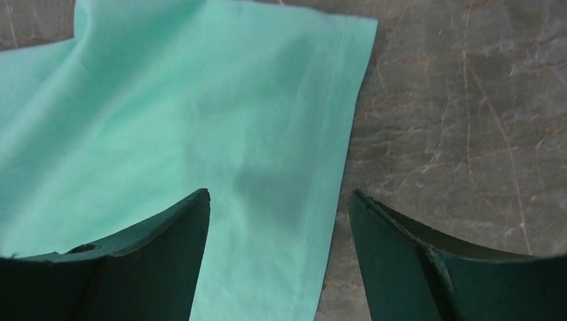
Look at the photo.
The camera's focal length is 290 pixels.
[request] Report the depth value at the spot at pixel 218,41.
A. 11.6 centimeters B. 17.1 centimeters
[reply] B.
[request] Which is the more faraway one, the spot at pixel 494,255 or the spot at pixel 241,196?
A. the spot at pixel 494,255 B. the spot at pixel 241,196
[reply] B.
[request] What's the z-distance of the spot at pixel 48,93 from the camera?
A. 11.3 centimeters B. 18.4 centimeters
[reply] B.
[request] From where this photo was taken, how far away is the spot at pixel 81,65?
A. 8.4 centimeters B. 3.9 centimeters C. 1.8 centimeters D. 18.0 centimeters
[reply] D.
[request] Camera distance of the spot at pixel 523,87?
A. 16.1 centimeters B. 34.1 centimeters C. 49.6 centimeters D. 23.4 centimeters
[reply] A.
